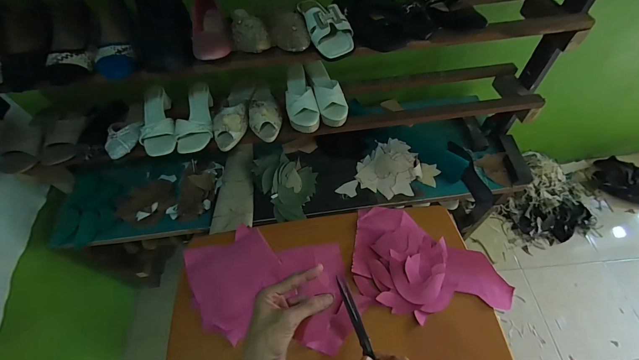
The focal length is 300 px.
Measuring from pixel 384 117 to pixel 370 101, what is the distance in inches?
3.34

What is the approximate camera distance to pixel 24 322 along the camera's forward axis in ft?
2.795

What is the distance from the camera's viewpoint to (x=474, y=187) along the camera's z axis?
1010 mm

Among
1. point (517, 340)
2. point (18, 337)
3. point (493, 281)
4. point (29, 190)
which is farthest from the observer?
point (517, 340)

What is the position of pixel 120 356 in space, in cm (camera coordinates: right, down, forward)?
(-81.4, 72.0, 121.9)

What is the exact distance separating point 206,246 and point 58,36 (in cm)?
53.8

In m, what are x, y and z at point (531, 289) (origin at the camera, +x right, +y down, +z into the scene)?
(0.944, 0.487, 1.329)

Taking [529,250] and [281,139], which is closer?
[281,139]

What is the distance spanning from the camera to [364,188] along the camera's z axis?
968 millimetres

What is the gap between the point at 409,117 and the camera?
1143mm

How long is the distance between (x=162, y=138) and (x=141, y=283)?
817 millimetres

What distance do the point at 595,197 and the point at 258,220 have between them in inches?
68.10

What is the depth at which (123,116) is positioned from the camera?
2.836 ft

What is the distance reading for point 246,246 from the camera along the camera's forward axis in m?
0.786

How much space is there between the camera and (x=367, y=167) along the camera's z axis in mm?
1013

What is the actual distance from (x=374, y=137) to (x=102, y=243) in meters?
0.968

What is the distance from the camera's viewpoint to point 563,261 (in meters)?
1.395

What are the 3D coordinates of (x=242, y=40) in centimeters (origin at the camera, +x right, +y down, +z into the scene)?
(-15.7, -28.5, 60.6)

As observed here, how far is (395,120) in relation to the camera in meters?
1.159

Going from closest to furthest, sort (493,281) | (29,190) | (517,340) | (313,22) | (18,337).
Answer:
(313,22) → (493,281) → (18,337) → (29,190) → (517,340)

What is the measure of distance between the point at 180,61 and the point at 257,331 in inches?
20.47

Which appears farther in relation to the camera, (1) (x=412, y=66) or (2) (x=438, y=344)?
(1) (x=412, y=66)

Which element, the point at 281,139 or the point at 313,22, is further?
the point at 281,139
